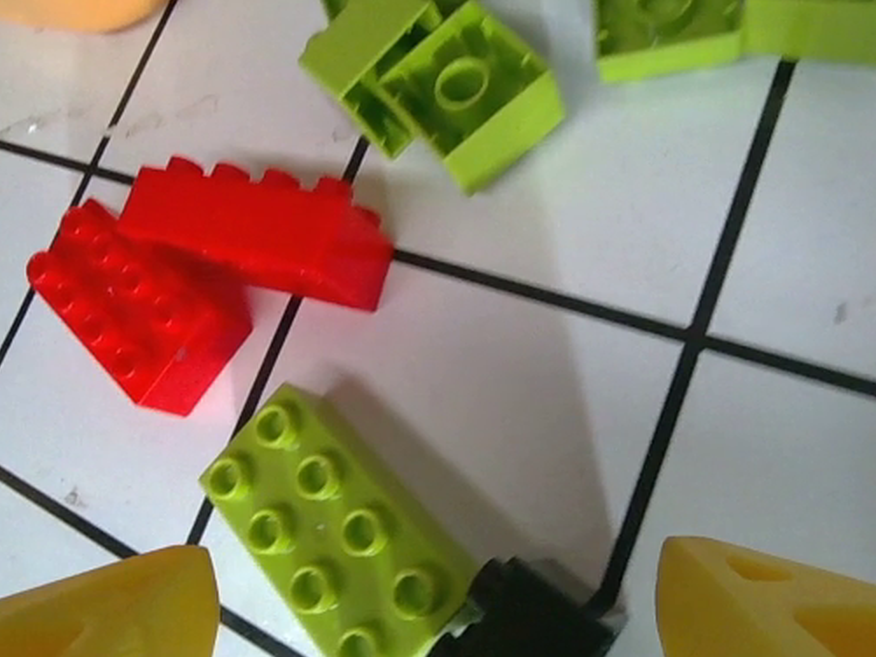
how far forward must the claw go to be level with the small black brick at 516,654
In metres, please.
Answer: About 0.010 m.
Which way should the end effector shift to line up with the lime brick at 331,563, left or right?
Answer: Left.
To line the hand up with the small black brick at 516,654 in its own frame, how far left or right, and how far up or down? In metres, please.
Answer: 0.014 m to the right / 0.028 m down.
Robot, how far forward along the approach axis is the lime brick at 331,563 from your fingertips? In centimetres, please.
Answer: About 3.7 cm.
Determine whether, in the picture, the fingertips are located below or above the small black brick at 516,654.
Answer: Above.
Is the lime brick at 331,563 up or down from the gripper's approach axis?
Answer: Down.
